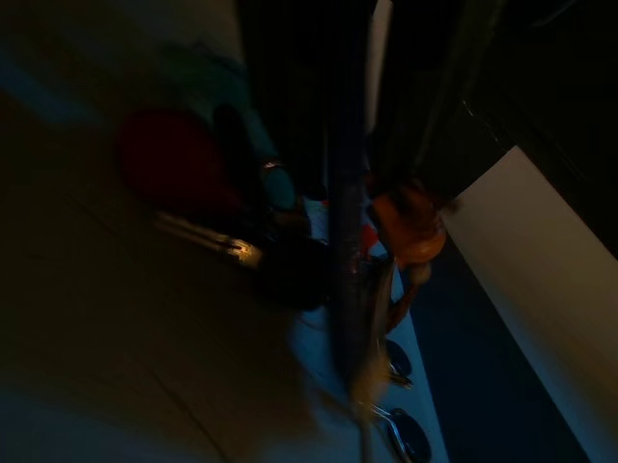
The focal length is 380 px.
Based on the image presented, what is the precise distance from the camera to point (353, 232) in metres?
0.087

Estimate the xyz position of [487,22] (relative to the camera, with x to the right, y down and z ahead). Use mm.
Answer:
(26, -31, 55)

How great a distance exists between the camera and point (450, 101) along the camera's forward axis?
6.9cm

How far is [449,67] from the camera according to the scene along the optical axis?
0.205 feet

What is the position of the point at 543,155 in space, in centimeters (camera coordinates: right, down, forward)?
(50.9, -18.1, 82.5)

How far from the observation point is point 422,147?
0.076 metres

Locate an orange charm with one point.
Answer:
[410, 227]

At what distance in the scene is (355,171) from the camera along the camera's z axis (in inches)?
3.15

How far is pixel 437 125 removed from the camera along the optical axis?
2.87 inches

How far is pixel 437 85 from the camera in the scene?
6.5 centimetres

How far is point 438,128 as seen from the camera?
0.073 meters
